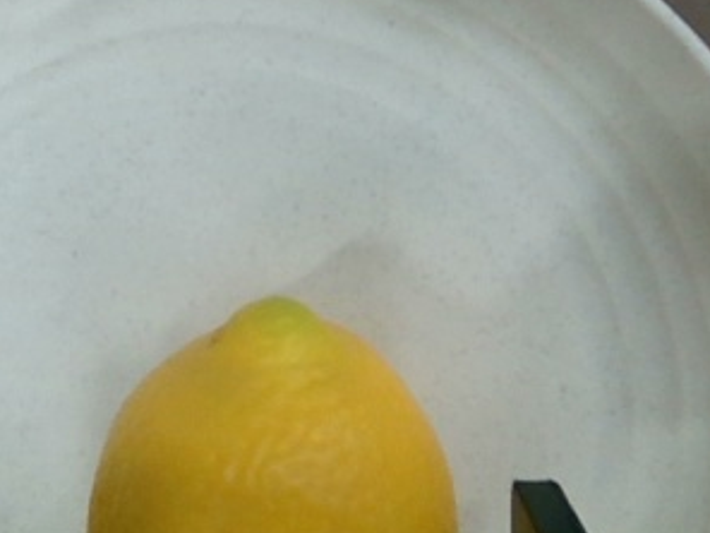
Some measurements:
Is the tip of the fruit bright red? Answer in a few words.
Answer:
No, the tip is green.
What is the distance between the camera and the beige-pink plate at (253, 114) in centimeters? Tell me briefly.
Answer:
Roughly 16.6 cm.
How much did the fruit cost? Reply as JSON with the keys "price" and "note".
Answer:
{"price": null, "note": "The photo can't show what the fruit cost."}
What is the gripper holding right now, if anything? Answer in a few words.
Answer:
Nothing that can be seen.
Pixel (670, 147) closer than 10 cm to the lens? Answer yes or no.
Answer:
no
